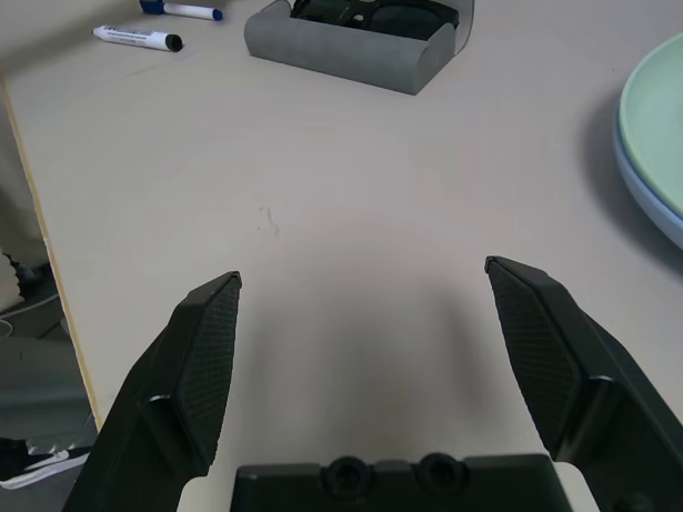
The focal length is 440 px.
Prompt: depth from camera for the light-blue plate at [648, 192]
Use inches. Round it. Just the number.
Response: 7

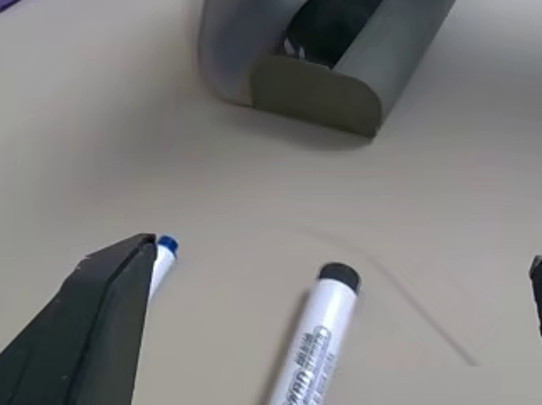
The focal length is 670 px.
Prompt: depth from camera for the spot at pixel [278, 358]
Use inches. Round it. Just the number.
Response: 8

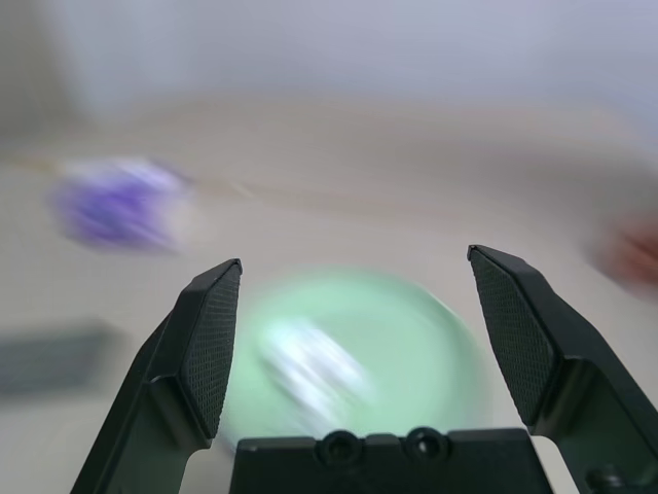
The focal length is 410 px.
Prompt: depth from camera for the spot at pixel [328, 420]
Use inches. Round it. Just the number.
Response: 12

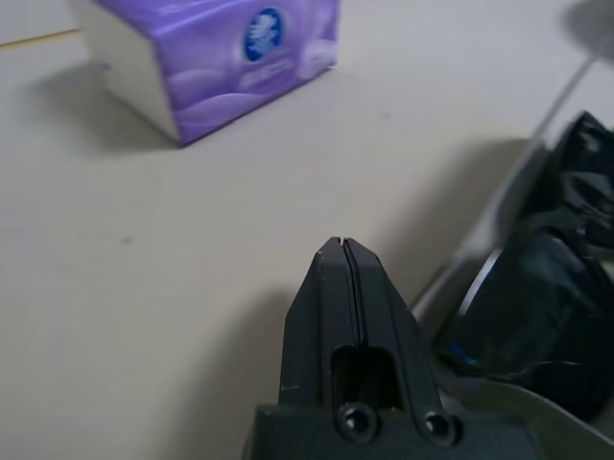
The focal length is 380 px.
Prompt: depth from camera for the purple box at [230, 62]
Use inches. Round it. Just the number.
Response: 7

